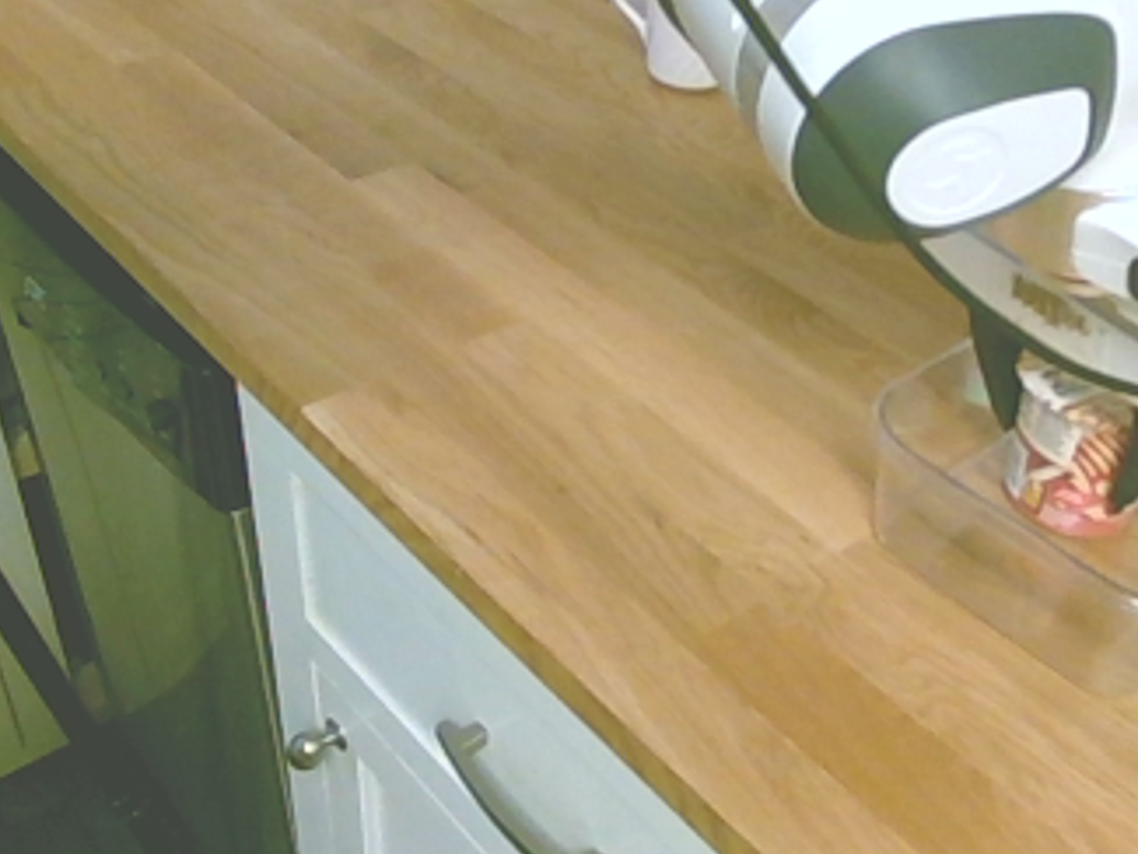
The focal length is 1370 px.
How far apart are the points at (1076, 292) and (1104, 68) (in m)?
0.159
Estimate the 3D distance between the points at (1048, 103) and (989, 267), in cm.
18.9
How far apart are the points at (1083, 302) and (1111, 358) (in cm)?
2.7
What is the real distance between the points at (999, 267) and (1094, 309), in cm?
5.3
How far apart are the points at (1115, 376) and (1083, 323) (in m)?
0.026
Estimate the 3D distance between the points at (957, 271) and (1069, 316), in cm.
6.7
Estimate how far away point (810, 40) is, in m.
0.422
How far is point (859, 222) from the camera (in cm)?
44.2
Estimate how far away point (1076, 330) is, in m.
0.578
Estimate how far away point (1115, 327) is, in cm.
55.5
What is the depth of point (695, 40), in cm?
49.5
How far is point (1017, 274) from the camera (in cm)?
59.0
